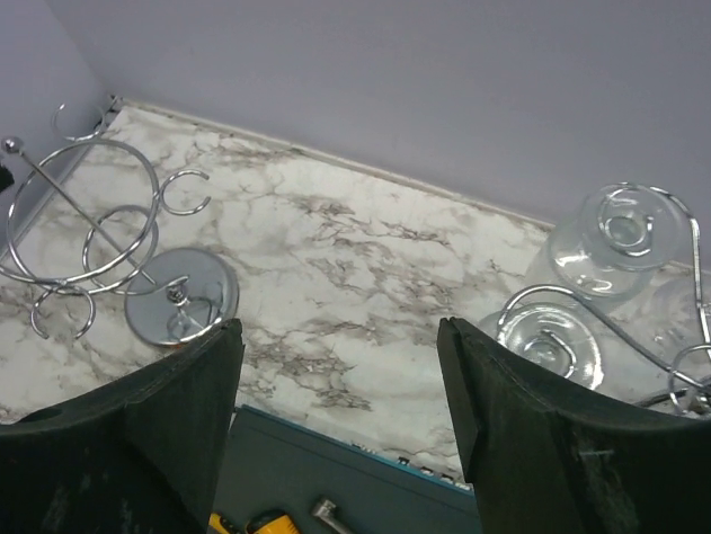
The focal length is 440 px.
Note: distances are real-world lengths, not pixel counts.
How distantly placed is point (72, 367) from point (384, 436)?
0.402m

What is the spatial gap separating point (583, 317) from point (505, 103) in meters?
0.363

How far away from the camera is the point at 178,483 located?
9.7cm

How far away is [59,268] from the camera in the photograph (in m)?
0.617

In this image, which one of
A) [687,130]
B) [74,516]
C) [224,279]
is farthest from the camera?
[224,279]

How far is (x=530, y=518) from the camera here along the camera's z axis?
75 mm

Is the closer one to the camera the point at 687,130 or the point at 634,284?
the point at 634,284

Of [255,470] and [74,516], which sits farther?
[255,470]

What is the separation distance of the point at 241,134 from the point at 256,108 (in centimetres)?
6.1

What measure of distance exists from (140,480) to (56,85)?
796 mm

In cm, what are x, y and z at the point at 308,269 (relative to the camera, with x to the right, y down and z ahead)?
(-6.5, 0.4, 61.5)

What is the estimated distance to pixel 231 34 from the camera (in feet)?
1.857

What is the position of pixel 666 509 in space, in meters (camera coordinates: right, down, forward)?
(0.033, 0.026, 0.046)

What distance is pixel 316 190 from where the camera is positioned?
0.670 metres

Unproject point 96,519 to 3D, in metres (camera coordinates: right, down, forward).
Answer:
(-0.041, 0.040, 0.070)

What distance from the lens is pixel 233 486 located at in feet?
1.504

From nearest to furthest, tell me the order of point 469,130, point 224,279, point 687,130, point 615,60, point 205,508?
point 205,508, point 615,60, point 687,130, point 469,130, point 224,279

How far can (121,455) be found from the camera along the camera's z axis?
75mm

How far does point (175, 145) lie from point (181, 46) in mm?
153

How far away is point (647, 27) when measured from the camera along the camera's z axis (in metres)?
0.387

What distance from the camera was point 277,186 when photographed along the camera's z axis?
674mm

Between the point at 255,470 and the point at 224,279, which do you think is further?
the point at 224,279

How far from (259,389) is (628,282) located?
428 millimetres
